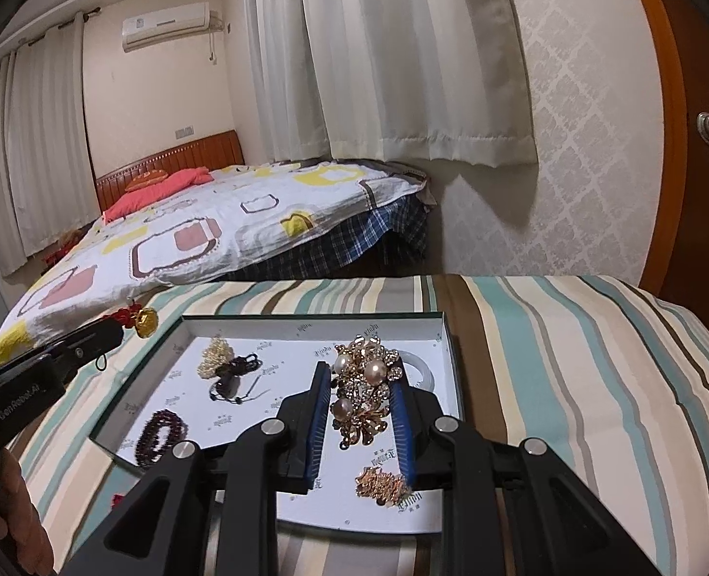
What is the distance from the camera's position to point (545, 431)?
180mm

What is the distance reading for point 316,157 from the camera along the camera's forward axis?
1255 mm

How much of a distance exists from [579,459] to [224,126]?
3009mm

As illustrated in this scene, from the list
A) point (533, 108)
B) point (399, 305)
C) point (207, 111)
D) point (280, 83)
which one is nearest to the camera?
point (399, 305)

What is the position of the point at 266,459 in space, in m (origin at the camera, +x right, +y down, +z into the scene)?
(-0.021, 0.041, 0.060)

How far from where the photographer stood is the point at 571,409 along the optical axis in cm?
18.9

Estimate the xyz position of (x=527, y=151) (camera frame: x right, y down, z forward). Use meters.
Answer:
(0.420, -0.338, 0.579)

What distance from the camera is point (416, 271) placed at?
1131 millimetres

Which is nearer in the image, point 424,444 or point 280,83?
point 424,444

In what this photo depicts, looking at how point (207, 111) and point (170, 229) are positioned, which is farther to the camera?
point (207, 111)

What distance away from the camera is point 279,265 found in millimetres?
746

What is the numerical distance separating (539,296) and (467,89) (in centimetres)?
53.4

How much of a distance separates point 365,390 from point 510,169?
776 millimetres

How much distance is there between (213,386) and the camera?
275mm

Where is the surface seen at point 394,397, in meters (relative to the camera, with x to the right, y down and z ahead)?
(0.014, 0.039, 0.101)

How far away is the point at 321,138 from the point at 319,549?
1.37 metres

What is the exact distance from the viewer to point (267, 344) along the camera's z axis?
32.6 centimetres

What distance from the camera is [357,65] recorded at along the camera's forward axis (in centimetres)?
76.3

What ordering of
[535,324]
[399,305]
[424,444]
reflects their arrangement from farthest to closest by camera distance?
1. [399,305]
2. [535,324]
3. [424,444]

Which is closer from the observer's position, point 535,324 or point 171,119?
point 535,324

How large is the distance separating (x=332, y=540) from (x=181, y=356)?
28.3 cm

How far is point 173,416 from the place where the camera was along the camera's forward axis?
0.754 ft
